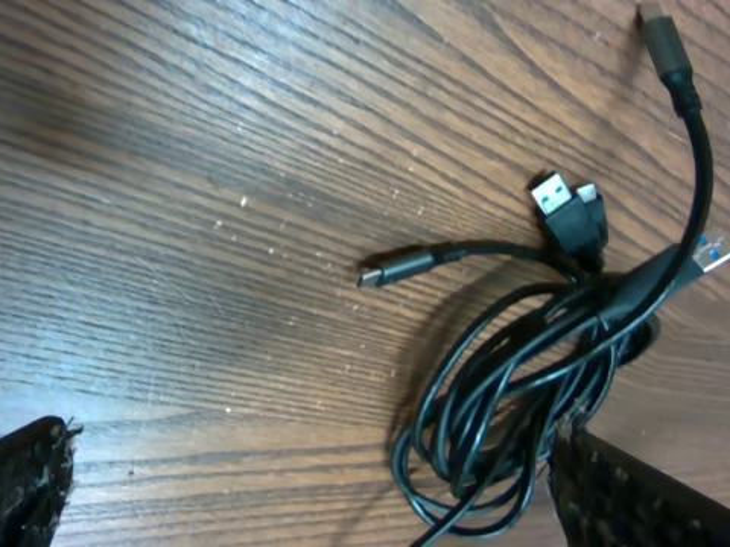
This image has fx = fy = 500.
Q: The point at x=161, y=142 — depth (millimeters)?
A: 136 mm
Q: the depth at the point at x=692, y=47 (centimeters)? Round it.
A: 20 cm
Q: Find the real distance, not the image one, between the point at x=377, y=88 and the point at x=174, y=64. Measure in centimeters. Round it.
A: 6 cm
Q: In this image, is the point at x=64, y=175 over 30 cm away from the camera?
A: Nope
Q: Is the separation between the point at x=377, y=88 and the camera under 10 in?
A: Yep
